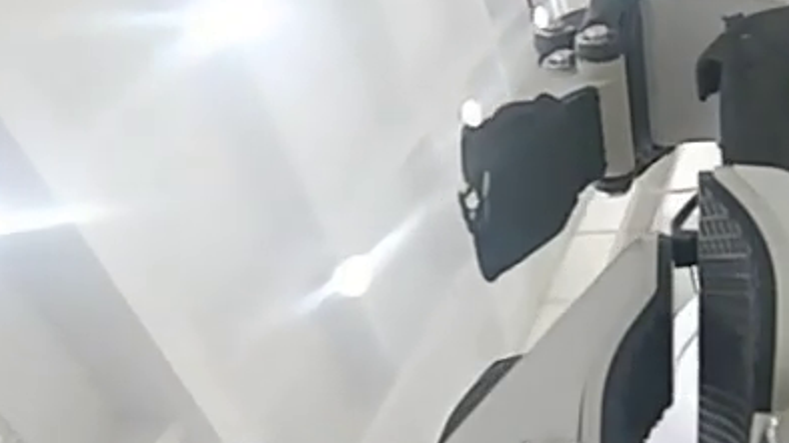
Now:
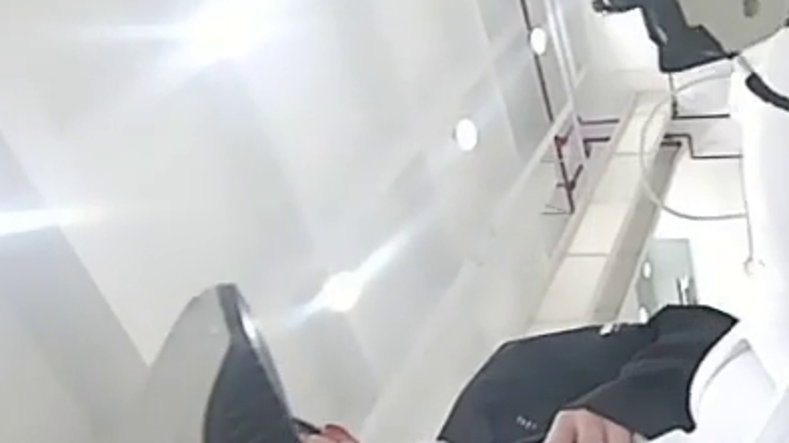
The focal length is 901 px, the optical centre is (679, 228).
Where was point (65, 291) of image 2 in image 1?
[78, 285]
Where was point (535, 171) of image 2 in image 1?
hidden
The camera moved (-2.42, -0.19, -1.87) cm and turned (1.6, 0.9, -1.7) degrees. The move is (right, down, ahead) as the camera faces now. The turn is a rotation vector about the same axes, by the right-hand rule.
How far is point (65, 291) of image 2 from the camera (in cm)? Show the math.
In image 1: (78, 285)
Lens distortion: too large to triangulate
Depth ≈ 320.8 cm
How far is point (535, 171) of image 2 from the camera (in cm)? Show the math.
In image 1: hidden, so can't triangulate
Depth ≈ 635.1 cm
